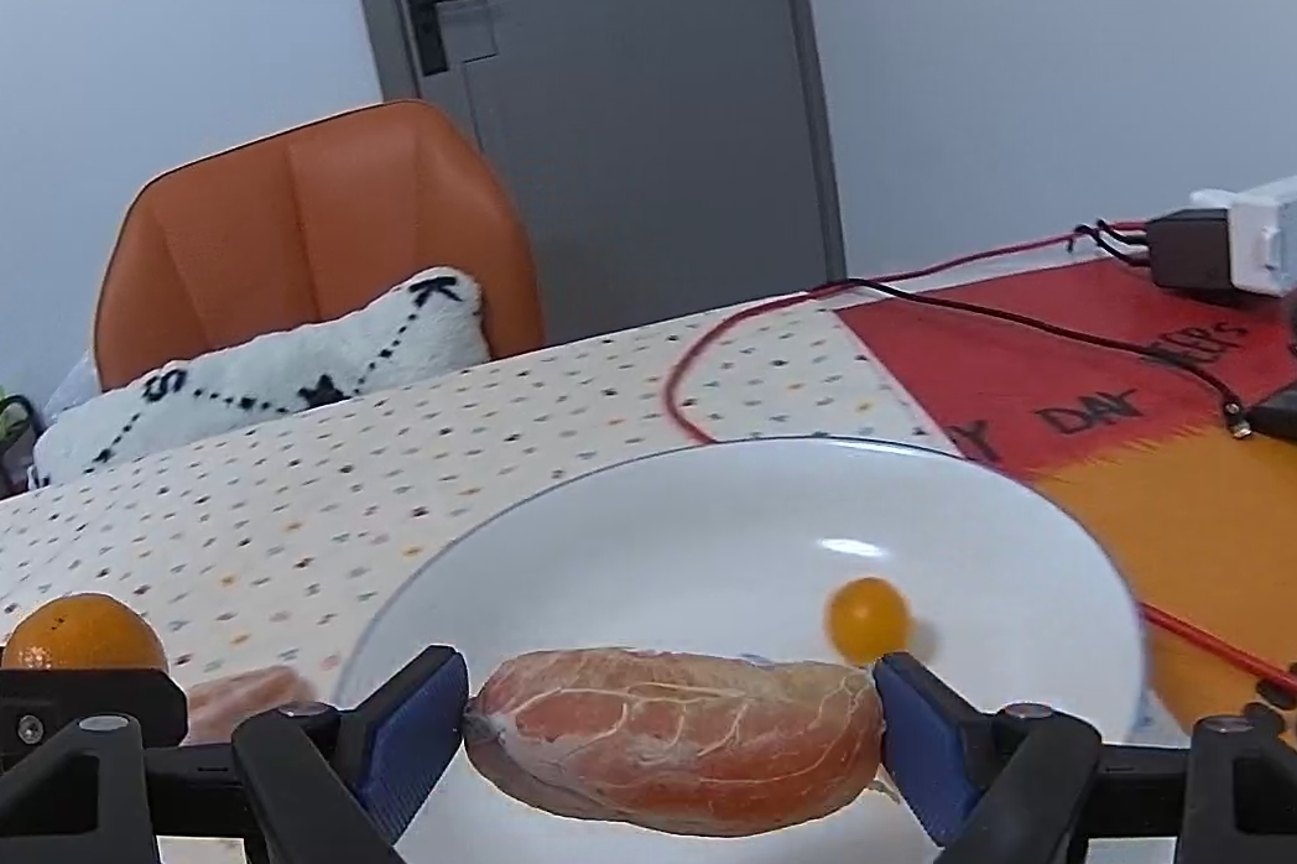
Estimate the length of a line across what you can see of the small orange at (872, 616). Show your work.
Actual span: about 2.3 cm
Edge pixels: (829, 637), (905, 601)
Span in pixels = sqrt((905 - 829)^2 + (637 - 601)^2) = 84 px
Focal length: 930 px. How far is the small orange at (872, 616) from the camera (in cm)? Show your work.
Distance = focal length * actual span / span in pixels = 930 * 2.3 / 84 = 25.5 cm
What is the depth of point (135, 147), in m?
1.607
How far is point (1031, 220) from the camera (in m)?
1.158
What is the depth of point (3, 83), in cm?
146.8
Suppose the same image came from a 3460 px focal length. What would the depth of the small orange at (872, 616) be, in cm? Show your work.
Distance = focal length * actual span / span in pixels = 3460 * 2.3 / 84 = 94.7 cm
